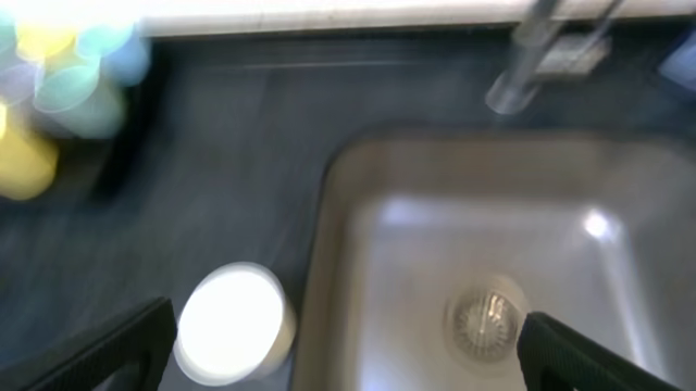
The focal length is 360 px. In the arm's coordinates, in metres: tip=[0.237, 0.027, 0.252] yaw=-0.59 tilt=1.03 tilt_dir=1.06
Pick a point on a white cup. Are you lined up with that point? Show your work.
White cup: pixel (235, 324)
Spot straight below the gripper: (382, 379)
Gap right in the image ~ -0.105 m
Gap up in the image ~ 0.031 m
Image right, in the arm's axes = (cos(yaw), sin(yaw)) = (cos(-0.59), sin(-0.59)) = (0.831, -0.556)
Image up, in the arm's axes = (-sin(yaw), cos(yaw)) = (0.556, 0.831)
Move = gap right * image right + gap up * image up = -0.105 * (0.831, -0.556) + 0.031 * (0.556, 0.831) = (-0.070, 0.084) m
Goal = tip + move = (0.237, 0.027) + (-0.070, 0.084) = (0.167, 0.111) m
Distance to move = sqrt((-0.070)**2 + 0.084**2) = 0.109 m
Lined up (within 0.02 m)? 0.109 >= 0.02, so no
